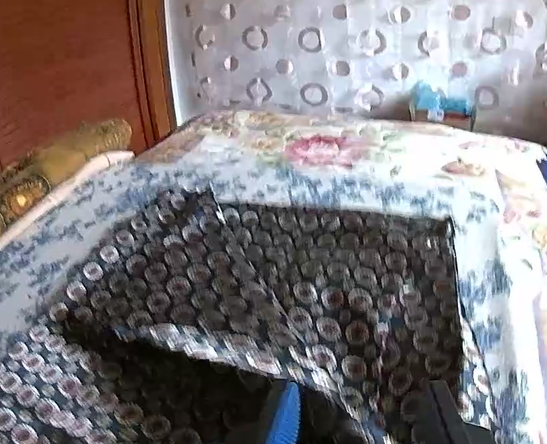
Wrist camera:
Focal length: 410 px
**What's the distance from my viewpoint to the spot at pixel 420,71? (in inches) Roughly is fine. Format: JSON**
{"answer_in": 75}

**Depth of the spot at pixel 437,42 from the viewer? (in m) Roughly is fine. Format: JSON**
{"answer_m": 1.80}

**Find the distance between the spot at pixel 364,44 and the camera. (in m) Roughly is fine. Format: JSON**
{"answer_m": 1.93}

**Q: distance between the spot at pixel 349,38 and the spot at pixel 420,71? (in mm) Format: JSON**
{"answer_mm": 380}

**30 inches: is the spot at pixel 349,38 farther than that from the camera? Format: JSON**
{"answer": true}

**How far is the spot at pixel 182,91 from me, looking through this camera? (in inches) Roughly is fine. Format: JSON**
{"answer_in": 94}

